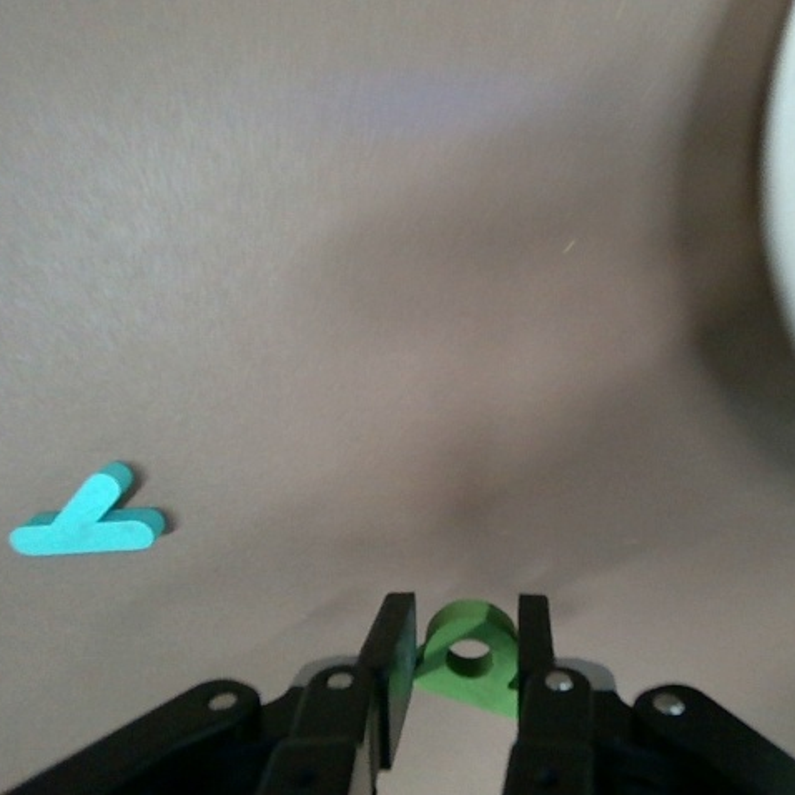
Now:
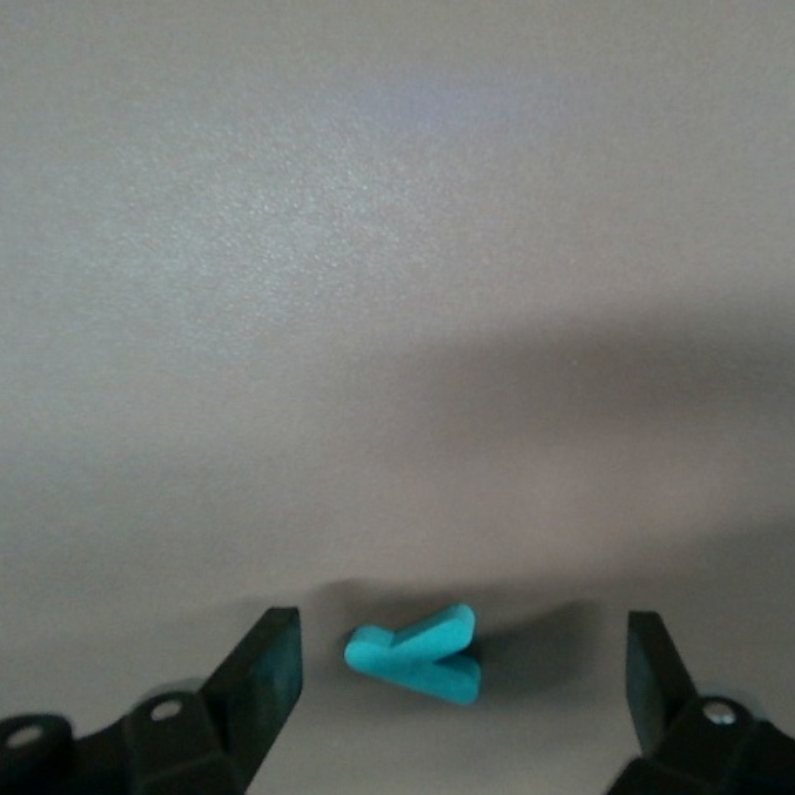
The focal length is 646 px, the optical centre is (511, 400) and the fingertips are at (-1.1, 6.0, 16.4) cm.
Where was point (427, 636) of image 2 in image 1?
[78, 499]
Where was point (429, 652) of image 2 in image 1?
[91, 514]
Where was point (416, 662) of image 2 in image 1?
[83, 527]
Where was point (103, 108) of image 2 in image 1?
out of view
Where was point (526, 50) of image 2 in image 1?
out of view
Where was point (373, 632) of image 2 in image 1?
[36, 516]
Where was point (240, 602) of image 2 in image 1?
out of view
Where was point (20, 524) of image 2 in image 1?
out of view
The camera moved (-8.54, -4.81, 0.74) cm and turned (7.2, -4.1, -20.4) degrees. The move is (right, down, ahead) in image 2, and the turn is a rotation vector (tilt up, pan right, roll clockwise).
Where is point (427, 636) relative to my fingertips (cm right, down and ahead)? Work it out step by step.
In image 1: (78, 499)
Lens distortion: small
Without the rotation = (78, 499) rotated by (-7.2, 4.1, 20.4) degrees = (116, 430)
Shift in x = 116 - 427 = -311 px
Pixels from centre = 116 - 511 = -395 px
Depth = (focal length * move right - pixels from centre * move ahead) / shift = (646 * (-8.54) - (-395) * 0.74) / (-311) = (-5516.84 - (-292.3)) / (-311) = -5224.54 / (-311) = 16.8 cm
Right of the camera = (x - centre x) * depth / focal length = (427 - 511) * 16.8 / 646 = -2.2 cm
Down from the camera = (y - centre y) * depth / focal length = (636 - 400) * 16.8 / 646 = 6.1 cm
Offset = (right, down, depth) - fingertips = (-2.2, 6.1, 16.8) - (-1.1, 6.0, 16.4) = (-1.1, 0.1, 0.4) cm
Between the fingers? yes
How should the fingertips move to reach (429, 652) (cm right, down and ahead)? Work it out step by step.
In image 1: (91, 514)
Lens distortion: small
Without the rotation = (91, 514) rotated by (-7.2, 4.1, 20.4) degrees = (121, 448)
Shift in x = 121 - 429 = -308 px
Pixels from centre = 121 - 511 = -390 px
Depth = (focal length * move right - pixels from centre * move ahead) / shift = (646 * (-8.54) - (-390) * 0.74) / (-308) = (-5516.84 - (-288.6)) / (-308) = -5228.24 / (-308) = 17.0 cm
Right of the camera = (x - centre x) * depth / focal length = (429 - 511) * 17.0 / 646 = -2.2 cm
Down from the camera = (y - centre y) * depth / focal length = (652 - 400) * 17.0 / 646 = 6.6 cm
Offset = (right, down, depth) - fingertips = (-2.2, 6.6, 17.0) - (-1.1, 6.0, 16.4) = (-1.1, 0.6, 0.6) cm
Between the fingers? maybe
